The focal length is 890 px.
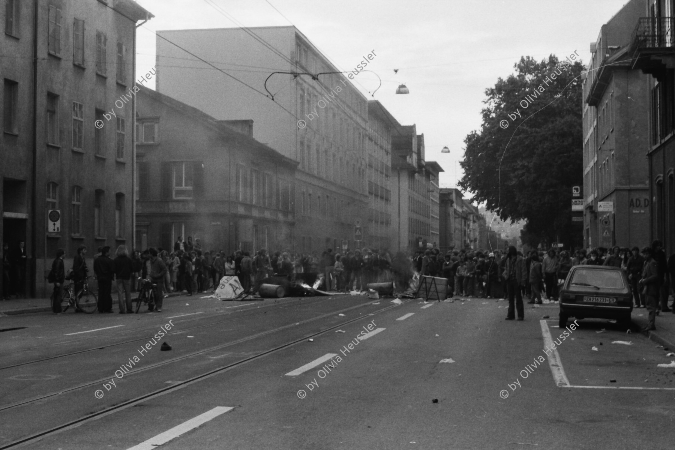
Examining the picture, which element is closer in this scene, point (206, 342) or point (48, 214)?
point (206, 342)

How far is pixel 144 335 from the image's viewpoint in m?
15.5

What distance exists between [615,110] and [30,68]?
25.6 m

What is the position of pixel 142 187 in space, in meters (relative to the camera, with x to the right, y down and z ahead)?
(-9.93, -1.90, 45.19)

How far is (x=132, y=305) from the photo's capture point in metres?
26.0

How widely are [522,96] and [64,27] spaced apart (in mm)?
34207

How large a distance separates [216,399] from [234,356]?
3675mm

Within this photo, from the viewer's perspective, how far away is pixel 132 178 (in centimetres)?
3684

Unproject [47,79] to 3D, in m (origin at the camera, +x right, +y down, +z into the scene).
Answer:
(-9.63, -4.84, 29.47)

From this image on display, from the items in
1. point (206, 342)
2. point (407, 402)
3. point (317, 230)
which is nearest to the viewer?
point (407, 402)

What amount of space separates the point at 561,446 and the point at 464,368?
4.60 metres

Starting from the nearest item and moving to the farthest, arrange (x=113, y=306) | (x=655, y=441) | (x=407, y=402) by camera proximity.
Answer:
(x=655, y=441) < (x=407, y=402) < (x=113, y=306)

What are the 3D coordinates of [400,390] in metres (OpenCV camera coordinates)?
(0.66, 1.73, 9.23)

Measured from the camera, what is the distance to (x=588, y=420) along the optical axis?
306 inches

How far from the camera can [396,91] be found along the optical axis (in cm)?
5103

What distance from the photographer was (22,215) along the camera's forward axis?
27.7m

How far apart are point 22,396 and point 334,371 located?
11.9ft

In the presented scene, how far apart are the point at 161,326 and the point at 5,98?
13255mm

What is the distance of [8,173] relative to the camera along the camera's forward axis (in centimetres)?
2708

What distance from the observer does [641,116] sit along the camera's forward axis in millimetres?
39938

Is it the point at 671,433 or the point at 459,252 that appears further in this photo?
the point at 459,252

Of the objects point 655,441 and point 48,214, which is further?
point 48,214

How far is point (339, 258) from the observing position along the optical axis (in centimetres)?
3672
